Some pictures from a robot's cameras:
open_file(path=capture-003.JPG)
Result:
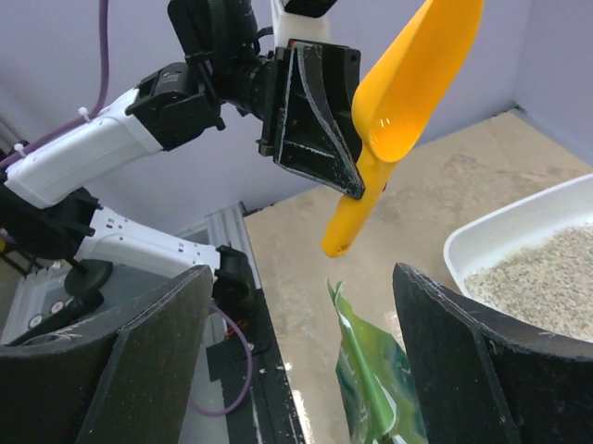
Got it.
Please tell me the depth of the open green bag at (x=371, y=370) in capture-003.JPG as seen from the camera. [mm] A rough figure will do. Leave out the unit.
281
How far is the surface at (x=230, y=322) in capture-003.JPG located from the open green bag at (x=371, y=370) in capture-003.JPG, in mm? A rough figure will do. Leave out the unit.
420
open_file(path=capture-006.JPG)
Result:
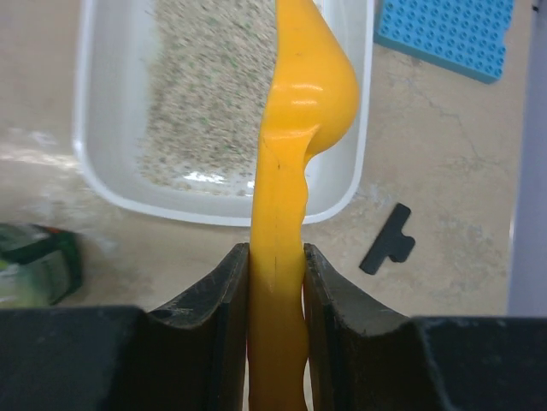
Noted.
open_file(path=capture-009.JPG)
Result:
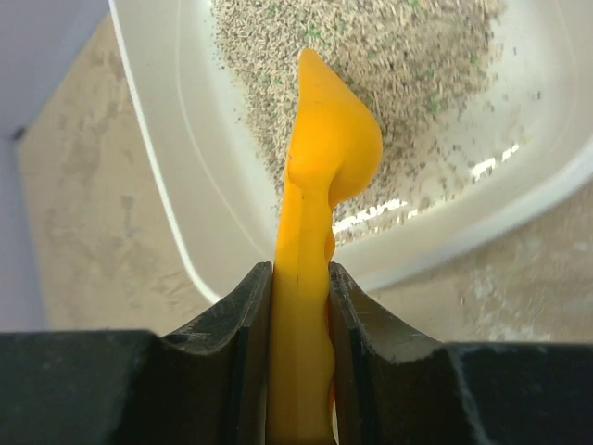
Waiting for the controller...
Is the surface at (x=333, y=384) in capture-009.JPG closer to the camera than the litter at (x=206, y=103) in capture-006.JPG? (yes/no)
Yes
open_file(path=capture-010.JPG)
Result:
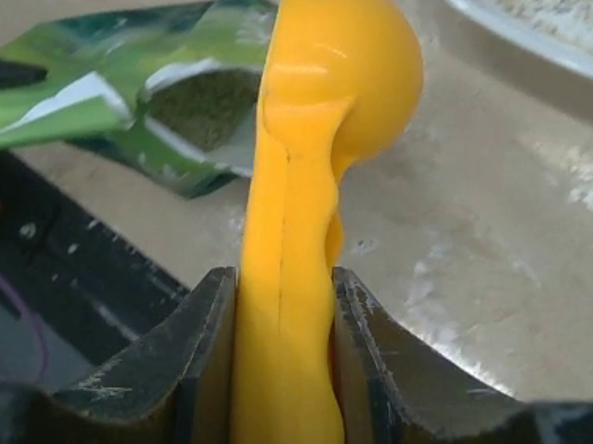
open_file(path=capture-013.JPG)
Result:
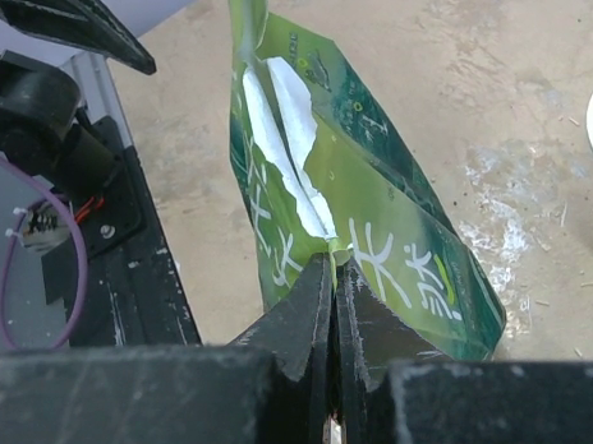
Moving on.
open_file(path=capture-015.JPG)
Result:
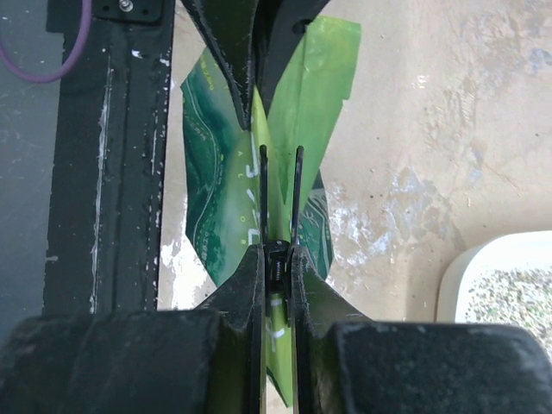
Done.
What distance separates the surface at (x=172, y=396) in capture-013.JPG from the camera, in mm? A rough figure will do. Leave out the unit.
34
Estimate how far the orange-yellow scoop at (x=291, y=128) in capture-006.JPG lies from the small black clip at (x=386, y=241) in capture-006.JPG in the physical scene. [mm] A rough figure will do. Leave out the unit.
321
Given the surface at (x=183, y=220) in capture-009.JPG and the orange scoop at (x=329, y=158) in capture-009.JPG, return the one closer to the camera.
orange scoop at (x=329, y=158) in capture-009.JPG
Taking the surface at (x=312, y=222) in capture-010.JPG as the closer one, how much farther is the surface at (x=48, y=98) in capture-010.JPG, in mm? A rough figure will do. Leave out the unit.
132
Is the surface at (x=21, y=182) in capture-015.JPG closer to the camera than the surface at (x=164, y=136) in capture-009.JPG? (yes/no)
No
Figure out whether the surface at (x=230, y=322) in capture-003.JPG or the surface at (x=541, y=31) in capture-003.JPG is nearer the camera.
surface at (x=230, y=322) in capture-003.JPG
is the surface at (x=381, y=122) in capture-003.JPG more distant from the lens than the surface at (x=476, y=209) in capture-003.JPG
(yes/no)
No
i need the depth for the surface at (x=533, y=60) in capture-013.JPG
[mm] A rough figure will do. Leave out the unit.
413
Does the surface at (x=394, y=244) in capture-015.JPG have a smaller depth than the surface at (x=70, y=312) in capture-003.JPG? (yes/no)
Yes
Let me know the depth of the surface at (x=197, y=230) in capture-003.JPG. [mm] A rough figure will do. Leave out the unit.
874
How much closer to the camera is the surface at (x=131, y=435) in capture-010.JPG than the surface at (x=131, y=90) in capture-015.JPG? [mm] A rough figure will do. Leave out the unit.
307
